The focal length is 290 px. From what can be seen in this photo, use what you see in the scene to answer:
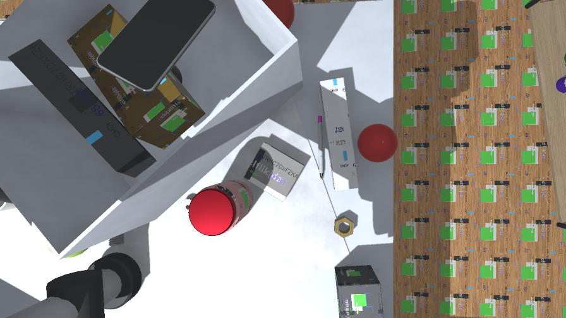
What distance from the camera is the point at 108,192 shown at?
50.5 cm

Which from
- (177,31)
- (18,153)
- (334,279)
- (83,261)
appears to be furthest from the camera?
(83,261)

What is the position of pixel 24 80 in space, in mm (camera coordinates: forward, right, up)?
(430, -379, 115)

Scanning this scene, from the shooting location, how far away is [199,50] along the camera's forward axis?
55.3 centimetres

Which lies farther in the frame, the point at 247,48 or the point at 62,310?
the point at 247,48

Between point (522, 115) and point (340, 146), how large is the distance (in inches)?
44.07

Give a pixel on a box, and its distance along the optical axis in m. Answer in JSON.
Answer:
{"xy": [130, 103], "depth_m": 0.368}

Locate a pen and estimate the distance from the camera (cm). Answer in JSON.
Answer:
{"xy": [320, 146], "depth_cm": 52.9}

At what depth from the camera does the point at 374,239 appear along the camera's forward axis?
0.532 m

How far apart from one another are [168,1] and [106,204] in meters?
0.327

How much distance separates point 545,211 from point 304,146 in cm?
122.6

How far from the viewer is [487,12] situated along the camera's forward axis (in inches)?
46.96

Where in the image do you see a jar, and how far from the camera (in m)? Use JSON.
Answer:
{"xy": [220, 207], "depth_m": 0.423}

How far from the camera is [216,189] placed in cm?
42.5

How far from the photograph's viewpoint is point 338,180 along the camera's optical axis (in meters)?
0.499

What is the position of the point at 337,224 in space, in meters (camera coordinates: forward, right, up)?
(0.519, 0.095, -0.116)

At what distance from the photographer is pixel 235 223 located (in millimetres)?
440

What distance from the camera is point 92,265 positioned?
54.6 cm

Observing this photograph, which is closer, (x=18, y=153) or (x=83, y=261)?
(x=18, y=153)

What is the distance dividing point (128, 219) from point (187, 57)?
12.31 inches
